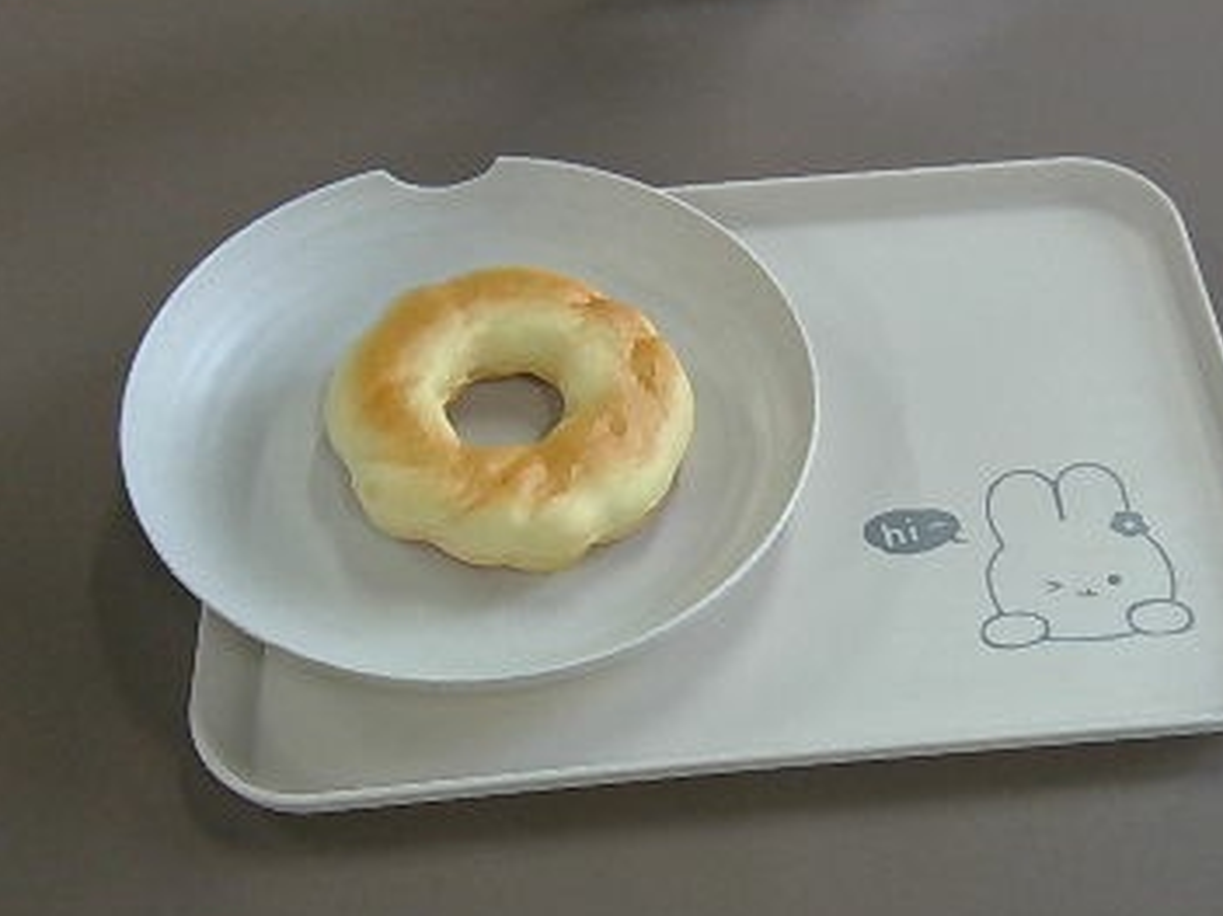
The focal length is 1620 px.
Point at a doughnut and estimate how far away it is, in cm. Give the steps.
Position in the image: (531, 506)
Edges: (346, 357), (673, 477)
Size in the image = sqrt((673 - 346)**2 + (477 - 357)**2) = 348 px
Physical size ~ 10.2 cm
Distance = focal length * physical size / size in the image = 1620 * 10.2 / 348 = 47.5 cm
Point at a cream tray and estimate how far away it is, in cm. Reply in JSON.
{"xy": [1036, 548], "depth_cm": 47.3}
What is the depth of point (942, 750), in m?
0.433
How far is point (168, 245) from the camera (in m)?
0.556
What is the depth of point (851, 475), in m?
0.491
